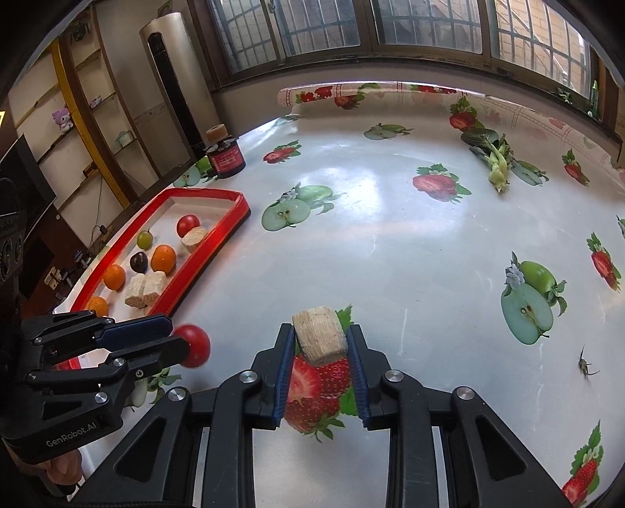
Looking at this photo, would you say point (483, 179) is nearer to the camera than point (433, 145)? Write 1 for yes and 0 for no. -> 1
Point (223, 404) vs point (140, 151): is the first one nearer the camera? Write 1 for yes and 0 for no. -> 1
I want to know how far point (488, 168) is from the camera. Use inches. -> 10.5
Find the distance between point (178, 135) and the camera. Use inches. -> 63.0
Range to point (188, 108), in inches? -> 51.5
